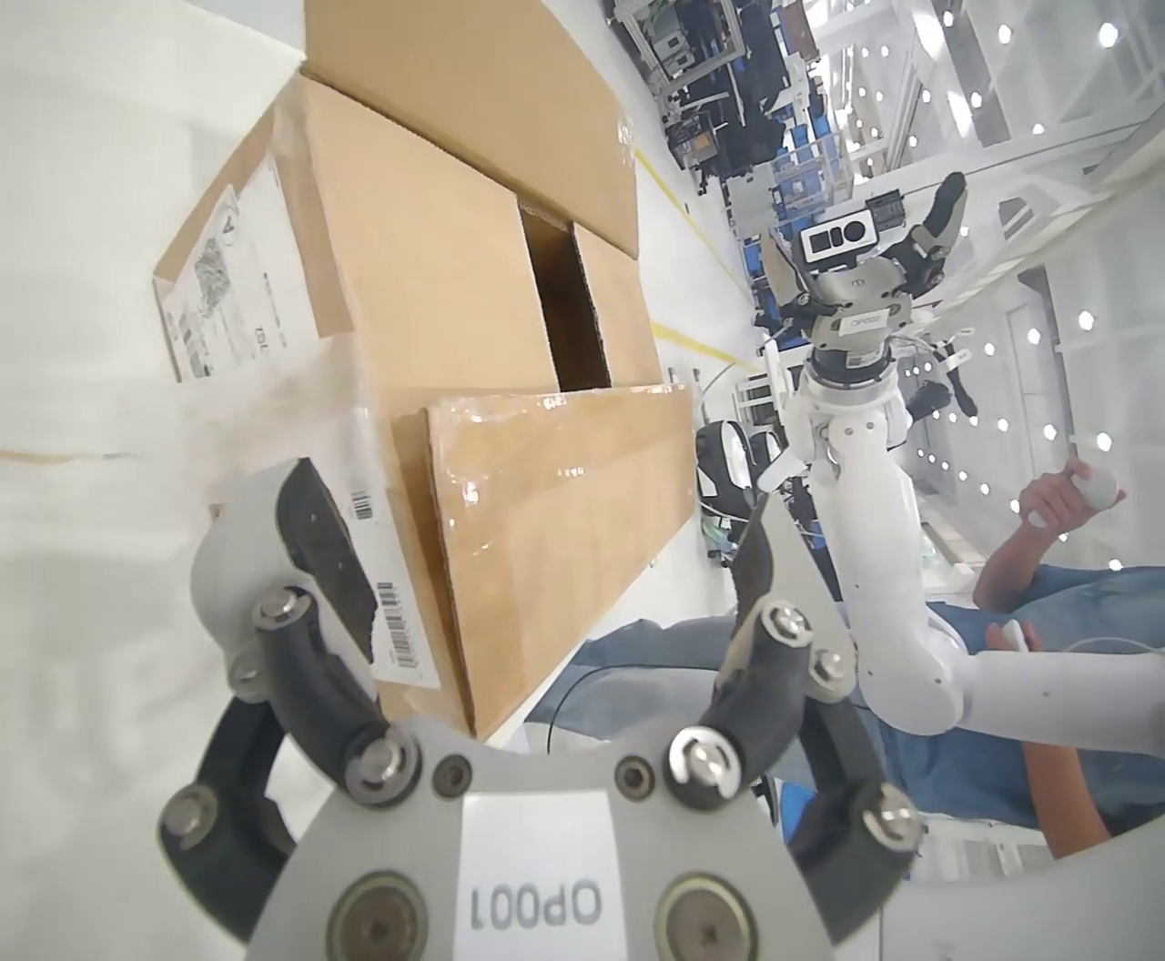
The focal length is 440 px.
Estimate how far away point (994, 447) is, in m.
5.873
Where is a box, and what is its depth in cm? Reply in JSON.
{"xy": [349, 281], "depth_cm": 13.9}
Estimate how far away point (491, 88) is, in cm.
20.5
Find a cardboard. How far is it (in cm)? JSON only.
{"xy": [491, 81], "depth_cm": 20.5}
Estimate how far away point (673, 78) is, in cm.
393.9
